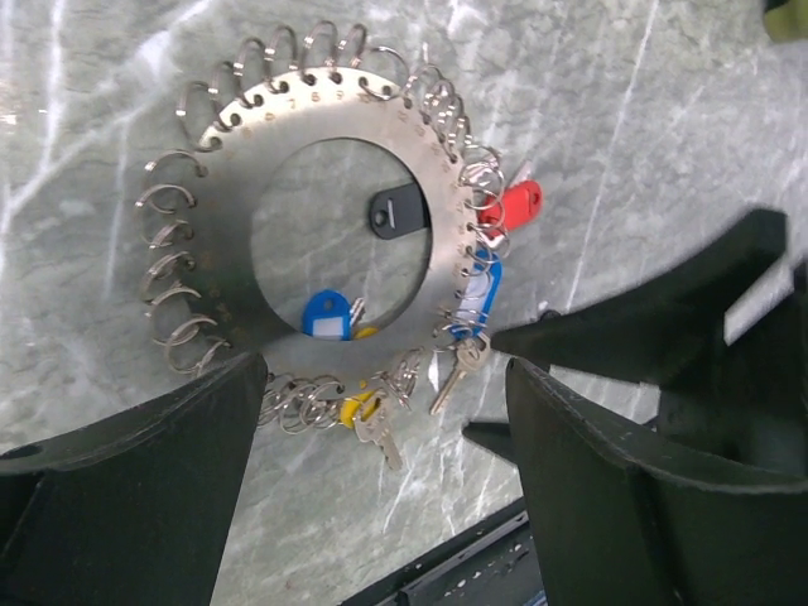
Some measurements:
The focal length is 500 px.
Question: what depth is the silver key @ (374, 429) at
In centimeters, please.
Answer: 24.8

Question: Am I to the right of the blue key @ (326, 314), meaning I should slide left? Reply YES or NO.
Answer: YES.

Question: Left/right offset of the red key @ (523, 198) with respect to the end effector, in centimeters?
Answer: right by 7.0

Question: If I'm looking through this camera, how far away is the blue key @ (326, 314), in centimeters?
Answer: 21.7

